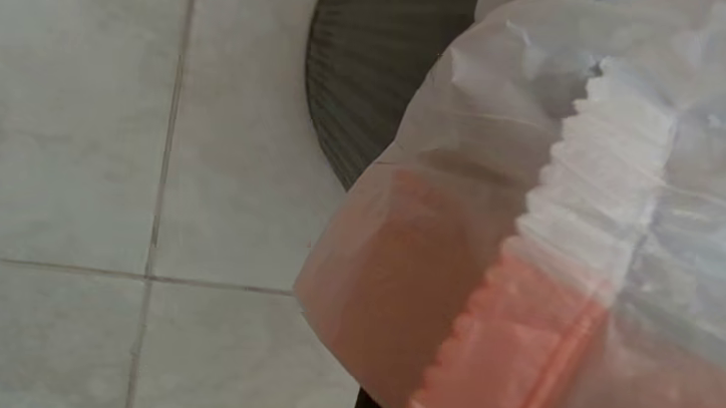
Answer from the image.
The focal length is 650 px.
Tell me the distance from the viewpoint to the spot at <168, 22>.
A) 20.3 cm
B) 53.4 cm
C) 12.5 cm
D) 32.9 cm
D)
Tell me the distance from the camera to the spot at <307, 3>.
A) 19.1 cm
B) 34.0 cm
B)
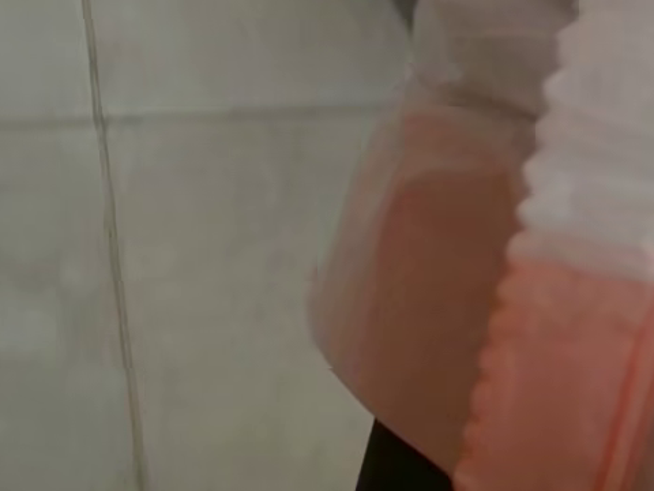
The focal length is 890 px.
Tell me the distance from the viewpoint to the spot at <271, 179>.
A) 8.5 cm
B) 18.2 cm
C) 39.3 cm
C)
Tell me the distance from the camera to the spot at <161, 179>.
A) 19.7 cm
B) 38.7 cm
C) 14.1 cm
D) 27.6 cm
B)
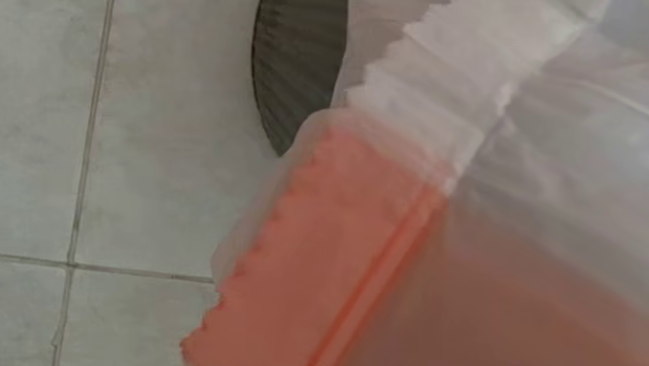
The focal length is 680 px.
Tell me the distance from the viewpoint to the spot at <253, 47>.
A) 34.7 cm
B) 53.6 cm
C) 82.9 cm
A)
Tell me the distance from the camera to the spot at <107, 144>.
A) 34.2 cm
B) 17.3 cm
A)
